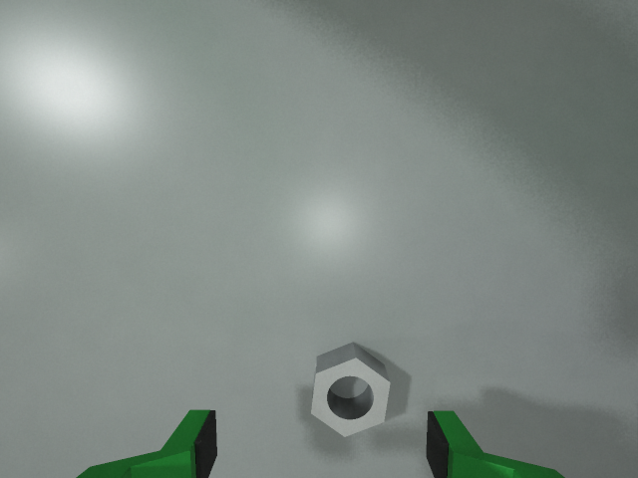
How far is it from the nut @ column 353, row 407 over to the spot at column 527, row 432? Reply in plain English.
Approximately 104 millimetres.
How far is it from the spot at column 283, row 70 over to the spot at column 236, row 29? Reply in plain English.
Approximately 30 millimetres.
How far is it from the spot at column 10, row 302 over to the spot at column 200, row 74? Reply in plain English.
Approximately 165 millimetres.
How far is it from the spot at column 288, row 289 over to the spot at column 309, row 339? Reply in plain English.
Approximately 31 millimetres.
